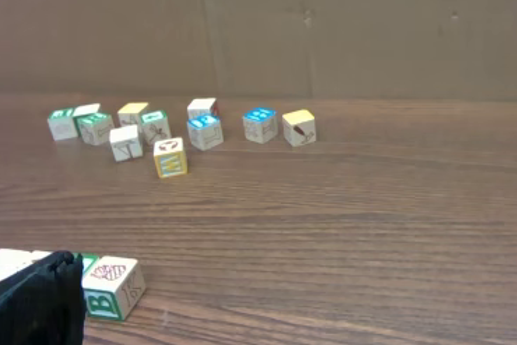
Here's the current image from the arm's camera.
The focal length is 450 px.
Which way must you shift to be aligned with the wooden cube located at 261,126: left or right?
left
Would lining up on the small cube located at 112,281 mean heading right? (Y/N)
N
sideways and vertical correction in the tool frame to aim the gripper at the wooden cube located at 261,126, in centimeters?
left by 7.3 cm; down by 16.5 cm
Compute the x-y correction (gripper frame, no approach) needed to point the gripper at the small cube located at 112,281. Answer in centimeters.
left by 14.7 cm; down by 16.7 cm
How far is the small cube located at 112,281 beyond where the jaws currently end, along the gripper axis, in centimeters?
16.4 cm
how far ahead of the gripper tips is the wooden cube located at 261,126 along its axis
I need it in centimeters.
40.4 cm
